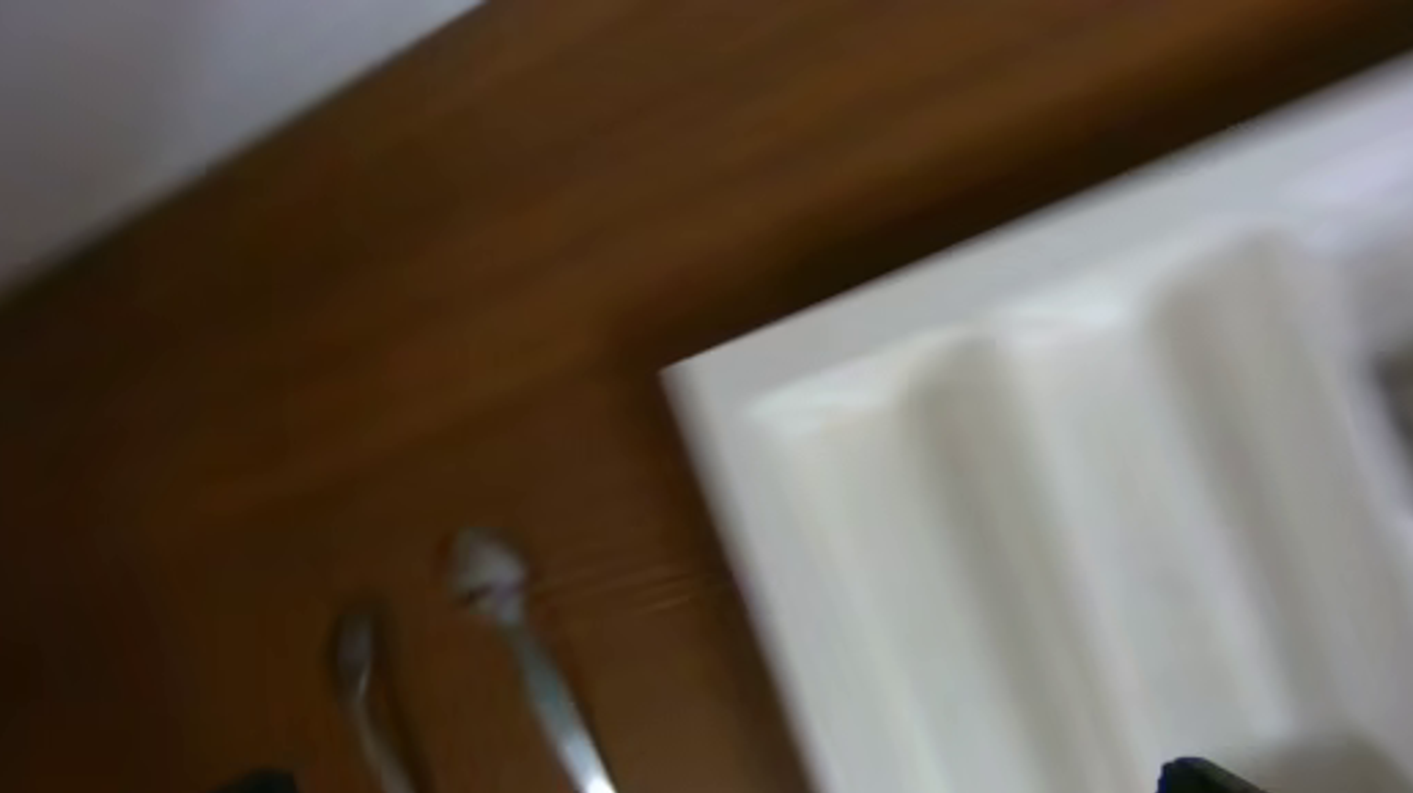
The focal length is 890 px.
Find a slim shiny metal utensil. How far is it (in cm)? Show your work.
Position in the image: (487, 561)
Opposite edges: (463, 534), (608, 773)
Size in pixels = sqrt((608 - 463)^2 + (773 - 534)^2) = 280 px
Real size ≈ 11.3 cm
Distance = focal length * real size / size in pixels = 890 * 11.3 / 280 = 35.9 cm
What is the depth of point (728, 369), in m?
0.29
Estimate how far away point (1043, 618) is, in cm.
30.6
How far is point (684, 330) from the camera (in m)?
0.34
